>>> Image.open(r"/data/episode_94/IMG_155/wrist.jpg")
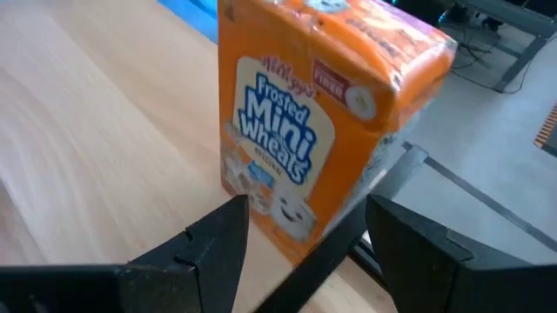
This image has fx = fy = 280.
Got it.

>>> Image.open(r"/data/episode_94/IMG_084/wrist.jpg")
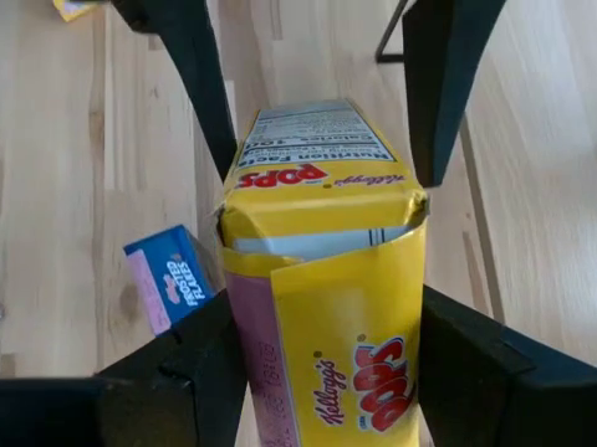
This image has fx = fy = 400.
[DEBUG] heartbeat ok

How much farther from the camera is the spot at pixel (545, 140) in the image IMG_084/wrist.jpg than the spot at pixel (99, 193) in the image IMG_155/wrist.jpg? 11.0 cm
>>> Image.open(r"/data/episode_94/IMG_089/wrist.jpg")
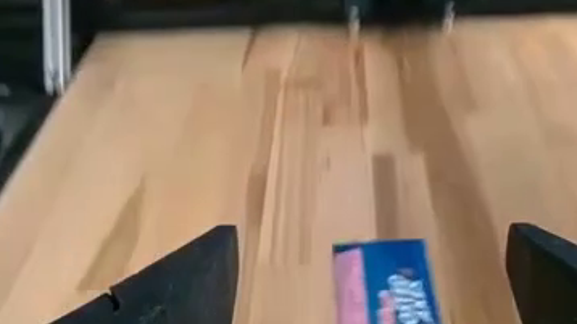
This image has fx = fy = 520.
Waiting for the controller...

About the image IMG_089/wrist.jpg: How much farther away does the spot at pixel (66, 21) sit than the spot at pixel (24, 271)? ~18.1 cm
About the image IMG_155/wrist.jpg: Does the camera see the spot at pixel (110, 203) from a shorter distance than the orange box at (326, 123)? No
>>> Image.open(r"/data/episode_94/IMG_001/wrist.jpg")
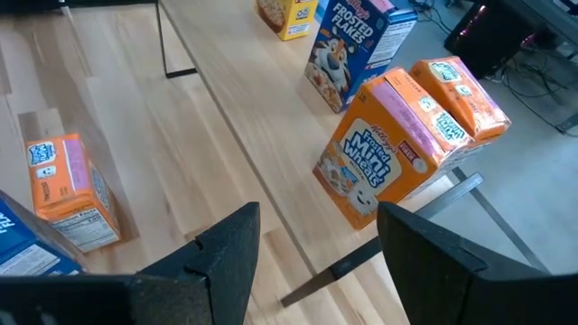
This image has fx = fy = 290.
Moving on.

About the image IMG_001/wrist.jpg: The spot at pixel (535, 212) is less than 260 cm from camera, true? Yes
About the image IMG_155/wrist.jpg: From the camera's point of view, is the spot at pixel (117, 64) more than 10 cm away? Yes
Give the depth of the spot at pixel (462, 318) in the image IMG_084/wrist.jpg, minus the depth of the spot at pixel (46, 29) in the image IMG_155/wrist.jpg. -19.6 cm
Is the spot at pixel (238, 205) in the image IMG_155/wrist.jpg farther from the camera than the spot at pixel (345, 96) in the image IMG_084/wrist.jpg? No
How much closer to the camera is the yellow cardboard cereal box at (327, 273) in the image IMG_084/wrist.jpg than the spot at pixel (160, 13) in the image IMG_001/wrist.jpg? 49.9 cm
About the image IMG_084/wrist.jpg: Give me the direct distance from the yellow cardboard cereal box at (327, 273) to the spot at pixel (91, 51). ~45.5 cm
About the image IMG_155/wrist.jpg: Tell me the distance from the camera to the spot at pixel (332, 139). ~9.7 cm
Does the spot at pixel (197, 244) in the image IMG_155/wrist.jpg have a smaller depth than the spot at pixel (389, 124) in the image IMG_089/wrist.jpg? Yes
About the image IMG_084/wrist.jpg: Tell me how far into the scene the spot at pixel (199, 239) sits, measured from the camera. ~38.9 cm
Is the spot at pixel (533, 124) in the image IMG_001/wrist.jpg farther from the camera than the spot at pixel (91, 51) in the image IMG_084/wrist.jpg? Yes
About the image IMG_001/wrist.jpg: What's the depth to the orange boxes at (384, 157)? ~19.0 cm
